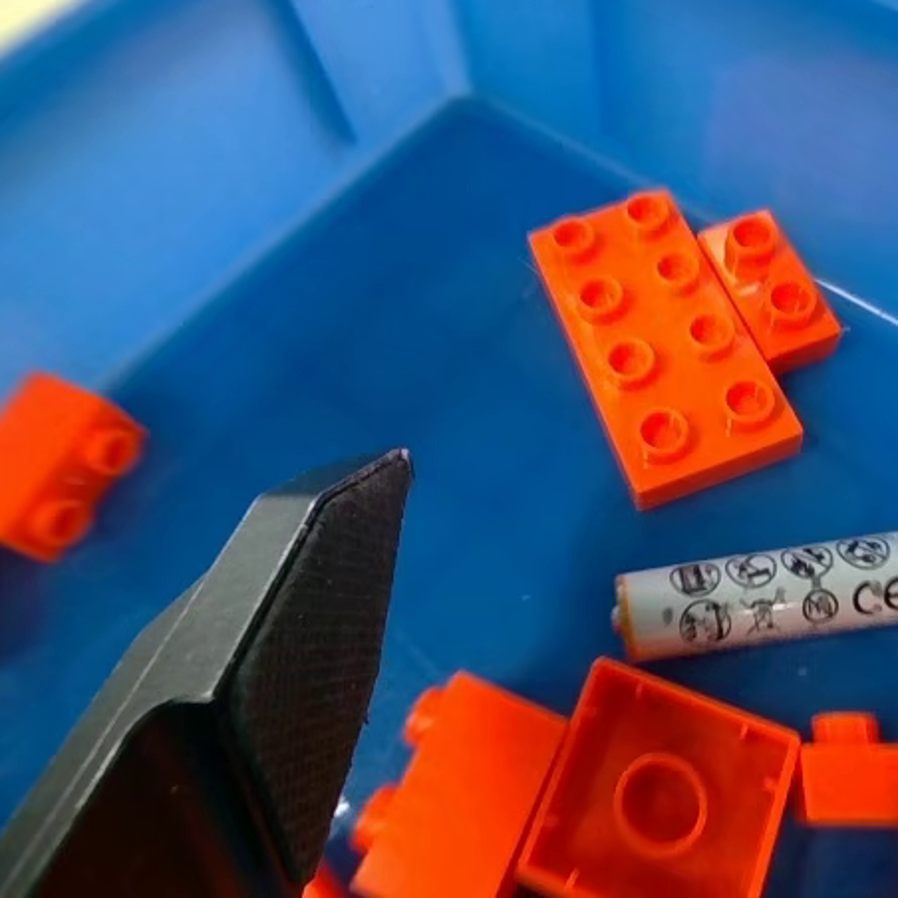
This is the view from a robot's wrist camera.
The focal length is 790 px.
If the image is turned a quarter turn clockwise, does the long orange block @ column 690, row 402 end up lower or higher than the battery @ column 853, row 581?
[1] higher [2] lower
Answer:
1
With image rows numbered from the top starting at zero, is the row number of the long orange block @ column 690, row 402 smaller than that of the battery @ column 853, row 581?
[1] yes [2] no
Answer:
1
